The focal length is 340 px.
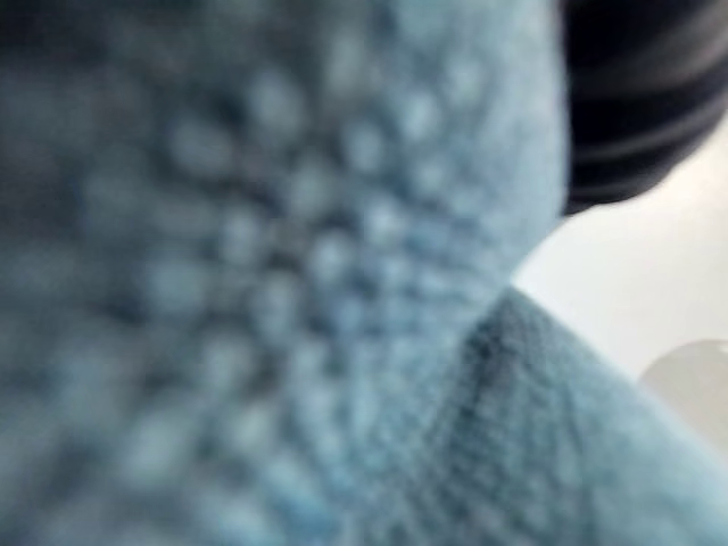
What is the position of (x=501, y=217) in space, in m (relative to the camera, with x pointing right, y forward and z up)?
(0.023, 0.062, 0.012)

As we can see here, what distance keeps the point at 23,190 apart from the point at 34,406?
16 mm

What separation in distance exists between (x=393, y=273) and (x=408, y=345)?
12 mm

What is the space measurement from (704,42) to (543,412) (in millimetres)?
86

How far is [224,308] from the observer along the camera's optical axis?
0.124 ft

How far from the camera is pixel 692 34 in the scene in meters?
0.067

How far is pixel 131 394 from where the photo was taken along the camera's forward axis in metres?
0.028

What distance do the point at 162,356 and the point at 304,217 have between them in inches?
0.84

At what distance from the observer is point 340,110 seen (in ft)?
0.134

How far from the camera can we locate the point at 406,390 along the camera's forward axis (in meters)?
0.051

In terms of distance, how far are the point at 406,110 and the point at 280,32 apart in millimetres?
17

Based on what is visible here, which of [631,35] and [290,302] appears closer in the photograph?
[290,302]

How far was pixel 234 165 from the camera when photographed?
0.125 feet

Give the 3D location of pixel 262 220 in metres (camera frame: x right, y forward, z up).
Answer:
(-0.013, 0.040, 0.008)

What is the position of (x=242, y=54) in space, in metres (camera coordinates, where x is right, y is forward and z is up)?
(-0.014, 0.037, 0.025)

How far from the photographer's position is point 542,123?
0.067 meters

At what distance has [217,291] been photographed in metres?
0.037

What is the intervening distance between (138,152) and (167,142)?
0.011m

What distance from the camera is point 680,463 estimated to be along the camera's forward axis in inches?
1.54
